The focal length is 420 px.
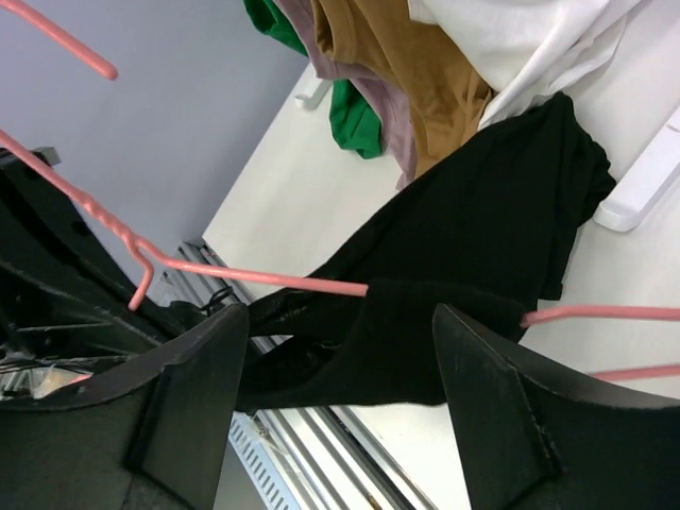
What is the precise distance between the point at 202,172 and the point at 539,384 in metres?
0.790

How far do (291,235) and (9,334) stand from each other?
439 millimetres

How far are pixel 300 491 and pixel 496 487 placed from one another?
1.465 ft

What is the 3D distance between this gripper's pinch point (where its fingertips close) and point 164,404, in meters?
0.075

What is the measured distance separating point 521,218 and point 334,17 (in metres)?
0.256

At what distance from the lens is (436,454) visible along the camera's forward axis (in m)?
0.399

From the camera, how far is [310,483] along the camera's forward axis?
1.549ft

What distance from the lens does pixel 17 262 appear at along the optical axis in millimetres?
187

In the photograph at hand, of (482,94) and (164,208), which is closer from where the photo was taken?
(482,94)

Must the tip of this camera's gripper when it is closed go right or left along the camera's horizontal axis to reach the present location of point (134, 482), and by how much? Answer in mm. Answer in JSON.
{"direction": "left", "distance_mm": 35}

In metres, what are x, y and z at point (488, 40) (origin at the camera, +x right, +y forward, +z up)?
(0.133, 0.380, 0.202)

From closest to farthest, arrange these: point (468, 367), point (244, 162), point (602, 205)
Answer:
1. point (468, 367)
2. point (602, 205)
3. point (244, 162)

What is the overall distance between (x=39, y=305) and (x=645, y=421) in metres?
0.247

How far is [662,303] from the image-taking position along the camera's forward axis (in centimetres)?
32.9

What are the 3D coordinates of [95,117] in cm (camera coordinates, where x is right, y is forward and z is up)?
(-38.5, 63.6, 22.0)

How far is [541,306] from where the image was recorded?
382 millimetres

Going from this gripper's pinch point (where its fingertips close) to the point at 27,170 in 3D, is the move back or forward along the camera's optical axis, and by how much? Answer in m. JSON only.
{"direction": "forward", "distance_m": 0.047}

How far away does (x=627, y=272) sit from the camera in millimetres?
350

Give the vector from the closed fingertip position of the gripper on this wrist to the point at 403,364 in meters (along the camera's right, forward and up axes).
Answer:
(0.029, 0.045, -0.030)

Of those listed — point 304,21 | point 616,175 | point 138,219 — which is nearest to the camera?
point 616,175

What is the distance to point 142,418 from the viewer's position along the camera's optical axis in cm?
7.5

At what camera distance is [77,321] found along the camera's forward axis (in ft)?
0.690

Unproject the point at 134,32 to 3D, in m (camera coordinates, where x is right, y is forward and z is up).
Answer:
(-0.314, 0.616, 0.340)

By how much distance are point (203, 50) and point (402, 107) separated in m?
0.373

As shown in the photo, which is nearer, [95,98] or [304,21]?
[304,21]

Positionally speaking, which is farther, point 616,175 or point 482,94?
point 482,94

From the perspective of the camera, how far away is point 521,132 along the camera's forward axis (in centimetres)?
39.6
